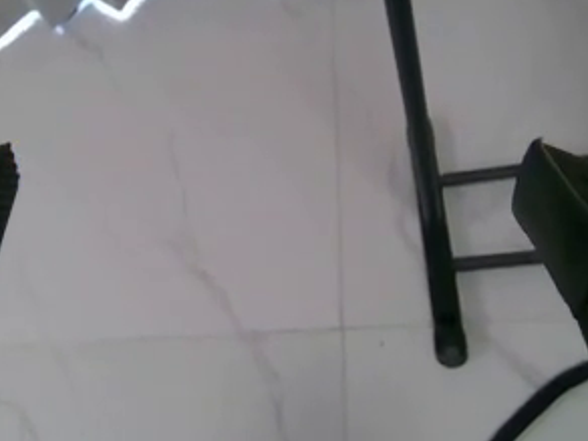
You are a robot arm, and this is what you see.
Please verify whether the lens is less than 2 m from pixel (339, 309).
yes
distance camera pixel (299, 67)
about 1.23 m
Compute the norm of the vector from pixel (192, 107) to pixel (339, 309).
about 0.50 m
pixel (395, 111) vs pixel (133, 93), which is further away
pixel (133, 93)
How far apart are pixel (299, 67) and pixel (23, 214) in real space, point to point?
about 0.58 m
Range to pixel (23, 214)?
about 1.16 m
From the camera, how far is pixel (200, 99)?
about 1.24 m
